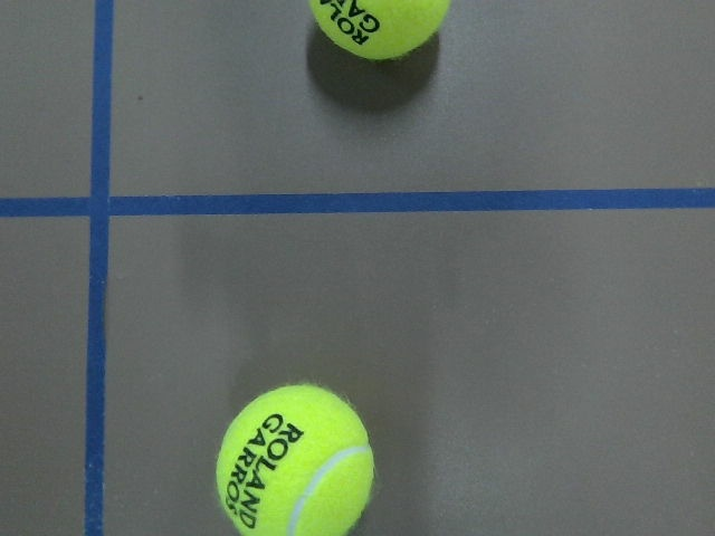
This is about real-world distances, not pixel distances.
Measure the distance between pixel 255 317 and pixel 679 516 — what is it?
0.240 m

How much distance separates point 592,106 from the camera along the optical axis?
0.266 meters

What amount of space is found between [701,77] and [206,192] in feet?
0.865

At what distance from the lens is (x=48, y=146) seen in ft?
0.897

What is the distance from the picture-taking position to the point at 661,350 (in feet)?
0.864

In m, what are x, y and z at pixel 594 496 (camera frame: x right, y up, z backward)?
(0.121, -0.118, -0.263)

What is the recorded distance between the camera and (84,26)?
274 mm

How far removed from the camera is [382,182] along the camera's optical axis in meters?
0.268

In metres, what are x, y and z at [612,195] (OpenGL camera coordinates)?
(0.131, 0.036, -0.265)

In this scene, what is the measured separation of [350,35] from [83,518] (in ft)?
0.907

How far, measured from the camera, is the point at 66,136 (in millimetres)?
273

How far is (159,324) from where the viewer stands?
10.61 inches

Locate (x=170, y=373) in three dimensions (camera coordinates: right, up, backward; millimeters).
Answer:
(-98, -56, -269)

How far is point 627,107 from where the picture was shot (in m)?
0.266

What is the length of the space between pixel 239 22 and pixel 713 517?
0.355 m

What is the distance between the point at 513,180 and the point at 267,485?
0.609 feet

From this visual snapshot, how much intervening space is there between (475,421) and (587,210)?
0.403ft

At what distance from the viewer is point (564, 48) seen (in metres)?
0.267
